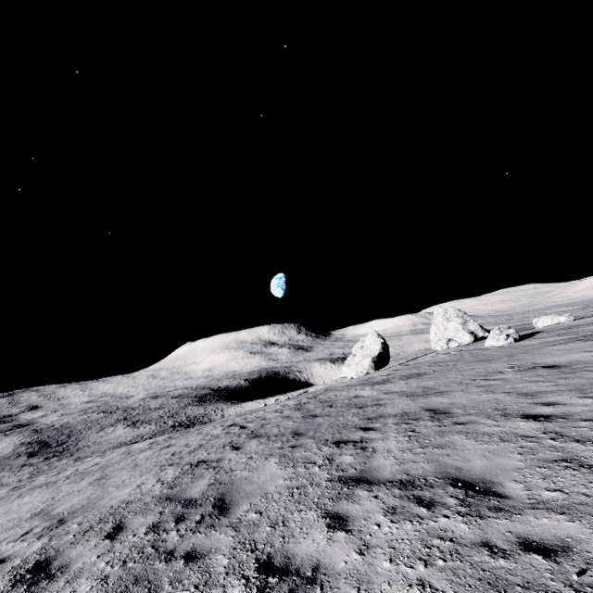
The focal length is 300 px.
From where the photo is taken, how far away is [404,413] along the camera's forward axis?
8.70m

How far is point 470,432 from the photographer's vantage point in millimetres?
6066

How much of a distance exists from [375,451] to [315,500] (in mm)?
1964

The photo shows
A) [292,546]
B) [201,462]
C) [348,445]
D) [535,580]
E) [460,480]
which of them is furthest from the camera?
[201,462]

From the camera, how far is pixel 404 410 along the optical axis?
903 cm

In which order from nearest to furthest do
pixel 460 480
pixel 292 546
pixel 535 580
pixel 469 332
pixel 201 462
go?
pixel 535 580, pixel 292 546, pixel 460 480, pixel 201 462, pixel 469 332

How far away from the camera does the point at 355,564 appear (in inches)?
127

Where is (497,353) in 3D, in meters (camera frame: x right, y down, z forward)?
(11.40, 3.24, 16.84)

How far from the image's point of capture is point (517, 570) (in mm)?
2691

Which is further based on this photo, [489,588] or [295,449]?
[295,449]

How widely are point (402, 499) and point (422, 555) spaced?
44.6 inches

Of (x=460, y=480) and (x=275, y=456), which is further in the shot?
(x=275, y=456)

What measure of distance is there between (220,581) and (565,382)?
9.56 m

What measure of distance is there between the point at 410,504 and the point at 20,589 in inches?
221

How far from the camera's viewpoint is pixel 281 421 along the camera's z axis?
12266 millimetres

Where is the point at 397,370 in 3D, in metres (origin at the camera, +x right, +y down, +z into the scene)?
(7.27, 5.28, 21.25)

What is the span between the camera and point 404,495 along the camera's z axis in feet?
14.2

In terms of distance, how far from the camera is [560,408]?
629cm

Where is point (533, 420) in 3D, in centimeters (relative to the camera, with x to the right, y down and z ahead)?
(475, 248, 595)

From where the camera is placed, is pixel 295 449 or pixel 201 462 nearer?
pixel 295 449

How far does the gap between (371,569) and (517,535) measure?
5.14 feet

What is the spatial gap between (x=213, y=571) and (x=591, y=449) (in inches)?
217

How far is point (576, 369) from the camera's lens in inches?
366
